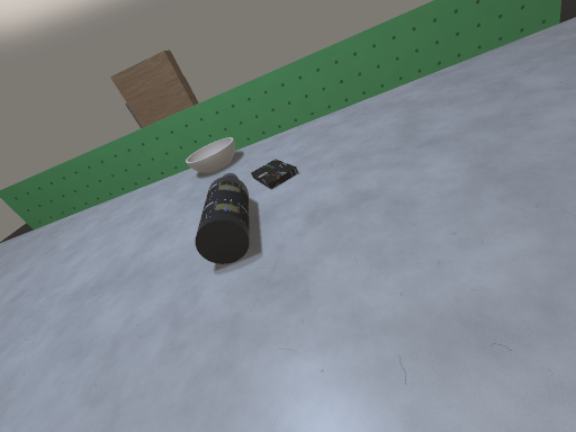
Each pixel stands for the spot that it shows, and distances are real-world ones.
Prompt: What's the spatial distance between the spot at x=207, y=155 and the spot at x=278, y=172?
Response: 33.2 cm

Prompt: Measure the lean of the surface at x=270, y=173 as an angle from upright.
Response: 90 degrees

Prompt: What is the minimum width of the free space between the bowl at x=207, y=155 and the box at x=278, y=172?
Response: 14.2 cm

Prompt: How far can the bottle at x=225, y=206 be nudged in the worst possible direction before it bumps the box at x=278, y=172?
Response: 3.7 cm

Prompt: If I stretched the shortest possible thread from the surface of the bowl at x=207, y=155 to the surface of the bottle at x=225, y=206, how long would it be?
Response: 17.2 cm

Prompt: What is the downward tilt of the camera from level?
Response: 30 degrees

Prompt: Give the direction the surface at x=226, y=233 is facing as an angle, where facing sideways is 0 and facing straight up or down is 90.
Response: 0 degrees

